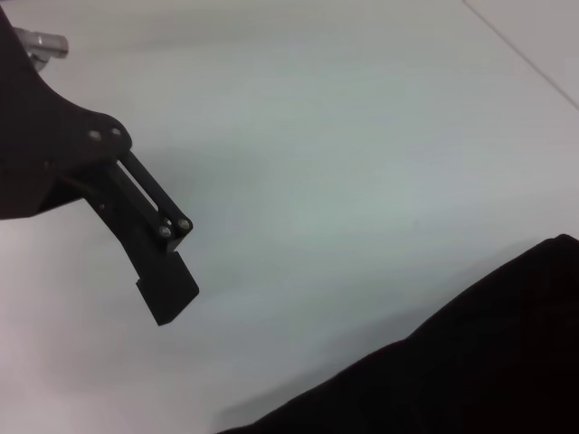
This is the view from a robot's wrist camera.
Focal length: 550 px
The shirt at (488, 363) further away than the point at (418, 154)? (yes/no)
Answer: no
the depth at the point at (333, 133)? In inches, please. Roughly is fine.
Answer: 16 in
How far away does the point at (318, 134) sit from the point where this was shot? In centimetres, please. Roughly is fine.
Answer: 40 cm
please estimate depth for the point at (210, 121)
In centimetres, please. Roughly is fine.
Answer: 40 cm
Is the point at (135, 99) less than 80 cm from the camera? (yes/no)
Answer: yes
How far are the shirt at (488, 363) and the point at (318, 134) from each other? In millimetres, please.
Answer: 200 mm
